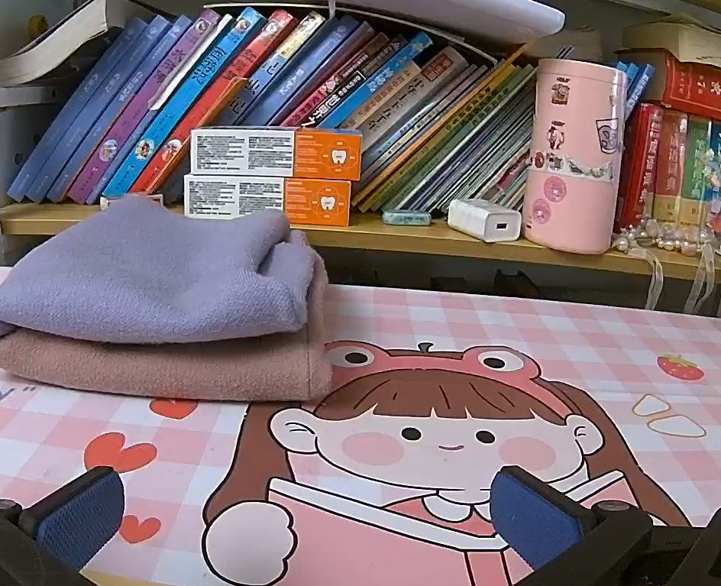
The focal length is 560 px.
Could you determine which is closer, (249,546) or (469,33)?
(249,546)

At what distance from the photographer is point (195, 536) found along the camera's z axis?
0.624 ft

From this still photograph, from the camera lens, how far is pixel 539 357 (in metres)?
0.360

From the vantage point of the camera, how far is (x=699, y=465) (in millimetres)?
251

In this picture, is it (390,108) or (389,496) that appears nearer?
(389,496)

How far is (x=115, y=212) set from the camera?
402 millimetres

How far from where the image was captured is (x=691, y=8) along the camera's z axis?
484mm

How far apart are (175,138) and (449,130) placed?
10.21 inches

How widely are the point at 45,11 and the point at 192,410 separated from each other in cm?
55.9

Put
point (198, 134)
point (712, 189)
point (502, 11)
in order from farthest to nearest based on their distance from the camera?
point (712, 189)
point (198, 134)
point (502, 11)

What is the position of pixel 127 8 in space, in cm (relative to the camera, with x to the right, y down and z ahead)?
(-22.0, -28.6, 47.8)

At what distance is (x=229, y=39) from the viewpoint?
488mm

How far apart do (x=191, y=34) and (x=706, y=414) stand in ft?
1.716

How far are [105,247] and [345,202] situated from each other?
217mm

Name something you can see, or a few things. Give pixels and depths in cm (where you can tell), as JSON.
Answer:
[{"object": "folded pink cloth", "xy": [171, 373], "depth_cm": 26.9}, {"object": "bookshelf", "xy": [400, 244], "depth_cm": 48.1}, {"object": "pink checked tabletop", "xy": [476, 316], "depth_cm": 42.0}, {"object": "folded purple cloth", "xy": [148, 278]}]

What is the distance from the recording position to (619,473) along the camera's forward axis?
0.802 ft

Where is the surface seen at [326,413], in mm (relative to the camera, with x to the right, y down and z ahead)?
(-17, 60, 281)

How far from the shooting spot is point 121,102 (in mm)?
505
